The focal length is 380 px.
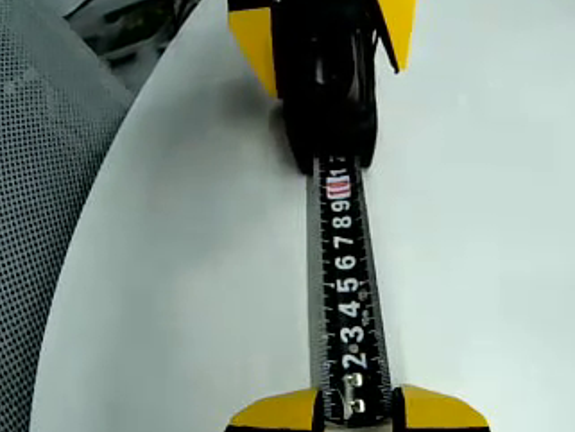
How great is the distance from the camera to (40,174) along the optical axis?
0.218 meters

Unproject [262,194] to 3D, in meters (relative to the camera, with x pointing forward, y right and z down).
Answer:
(0.195, -0.013, -0.011)

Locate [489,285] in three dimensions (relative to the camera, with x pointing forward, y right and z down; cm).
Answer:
(14.0, 8.3, 3.0)

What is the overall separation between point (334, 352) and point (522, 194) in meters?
0.122

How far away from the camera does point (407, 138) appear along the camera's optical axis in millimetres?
200

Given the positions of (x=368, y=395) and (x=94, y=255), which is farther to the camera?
(x=94, y=255)

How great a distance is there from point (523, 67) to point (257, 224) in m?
0.224

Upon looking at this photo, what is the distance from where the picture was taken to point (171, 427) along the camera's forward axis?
0.131 metres

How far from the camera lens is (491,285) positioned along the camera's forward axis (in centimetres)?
14.0

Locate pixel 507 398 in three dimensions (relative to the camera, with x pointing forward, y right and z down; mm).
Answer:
(112, 78, 70)

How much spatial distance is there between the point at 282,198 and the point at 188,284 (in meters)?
0.063

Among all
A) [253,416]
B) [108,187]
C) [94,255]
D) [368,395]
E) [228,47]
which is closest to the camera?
[253,416]

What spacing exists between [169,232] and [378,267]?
0.352 feet

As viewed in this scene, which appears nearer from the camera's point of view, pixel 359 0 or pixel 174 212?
pixel 359 0

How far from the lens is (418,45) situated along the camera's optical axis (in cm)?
26.0

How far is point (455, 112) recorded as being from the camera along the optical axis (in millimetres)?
206

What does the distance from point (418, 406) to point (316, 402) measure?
1.07 inches

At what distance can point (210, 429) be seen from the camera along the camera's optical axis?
129 mm

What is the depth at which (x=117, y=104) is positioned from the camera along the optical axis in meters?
0.293

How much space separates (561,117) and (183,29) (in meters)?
0.367

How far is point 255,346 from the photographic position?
0.147 m

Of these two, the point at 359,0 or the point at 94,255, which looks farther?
the point at 94,255

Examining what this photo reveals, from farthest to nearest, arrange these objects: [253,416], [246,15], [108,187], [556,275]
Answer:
[108,187] > [246,15] > [556,275] > [253,416]
